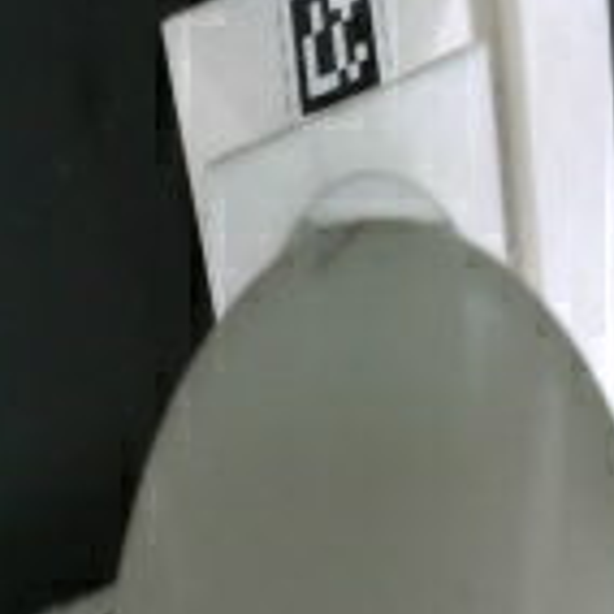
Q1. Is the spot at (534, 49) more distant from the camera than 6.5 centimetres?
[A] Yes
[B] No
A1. [A] Yes

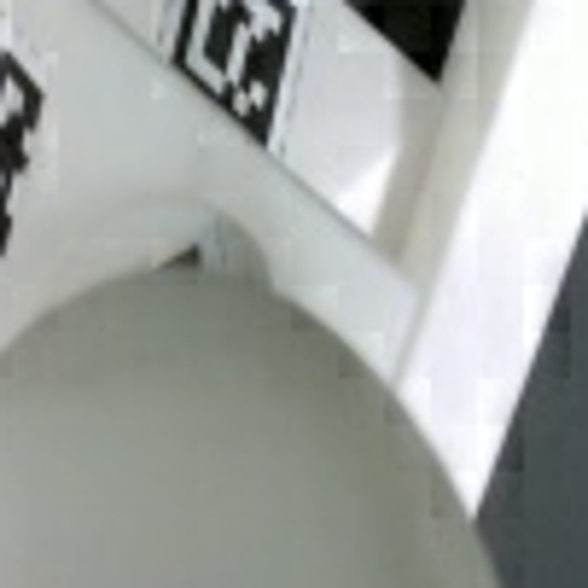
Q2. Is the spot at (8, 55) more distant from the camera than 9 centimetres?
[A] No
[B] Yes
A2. [B] Yes

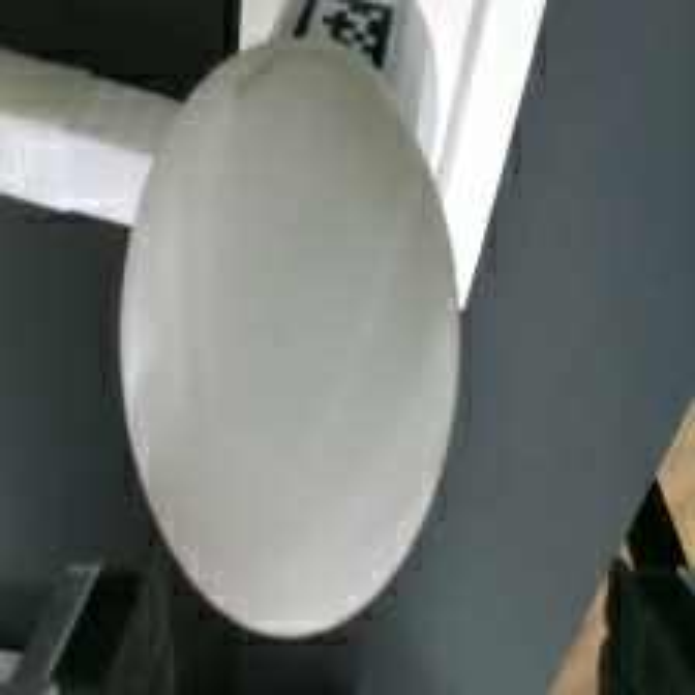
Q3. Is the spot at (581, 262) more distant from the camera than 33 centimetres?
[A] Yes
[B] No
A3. [B] No

